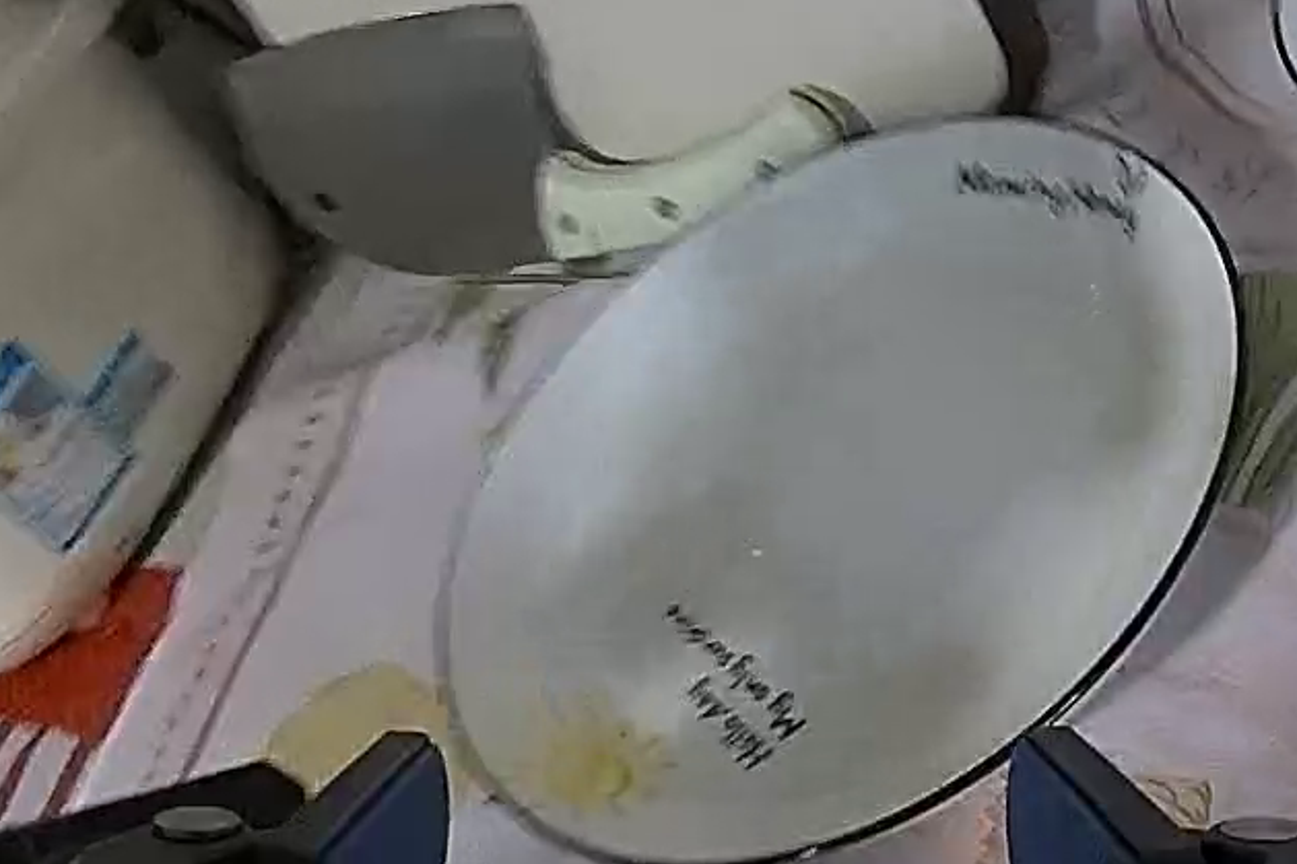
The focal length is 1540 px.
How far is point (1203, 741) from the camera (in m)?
0.277
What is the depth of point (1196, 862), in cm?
9.6
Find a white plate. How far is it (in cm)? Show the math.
Position in the image: (852, 491)
Opposite edges: (501, 792), (1190, 201)
Size in pixels = sqrt((1190 - 501)^2 + (792 - 201)^2) = 908 px
Real size ≈ 20.0 cm
Distance from the camera = focal length * real size / size in pixels = 1540 * 20.0 / 908 = 33.9 cm
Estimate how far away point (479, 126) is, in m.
0.497
